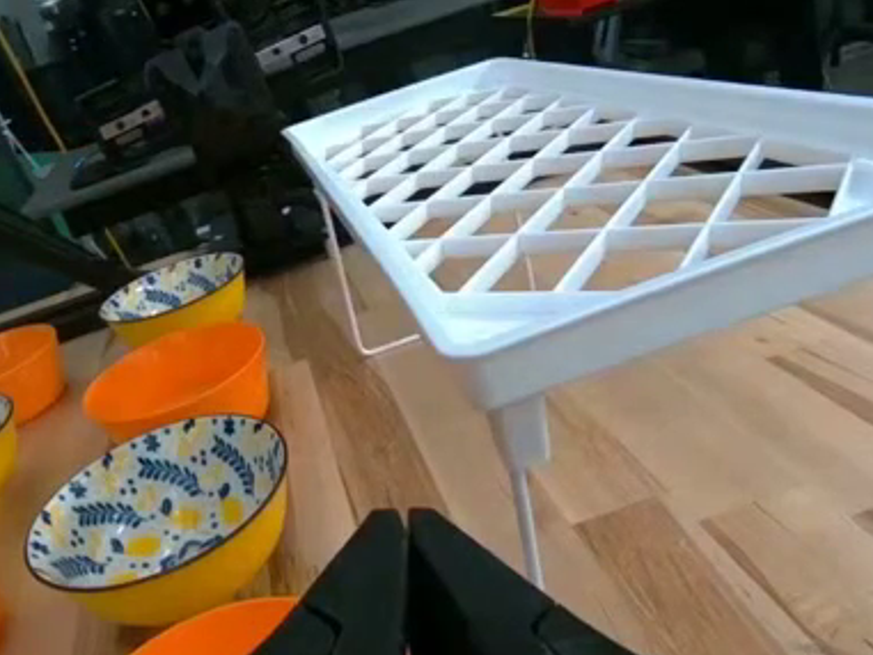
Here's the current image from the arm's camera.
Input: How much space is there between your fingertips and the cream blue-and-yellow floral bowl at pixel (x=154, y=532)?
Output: About 29.7 cm from the cream blue-and-yellow floral bowl at pixel (x=154, y=532).
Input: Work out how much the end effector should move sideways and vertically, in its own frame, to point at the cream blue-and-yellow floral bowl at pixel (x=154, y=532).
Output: To center the cream blue-and-yellow floral bowl at pixel (x=154, y=532) on the tool axis, the gripper moves 10.9 cm to the left and 13.7 cm down.
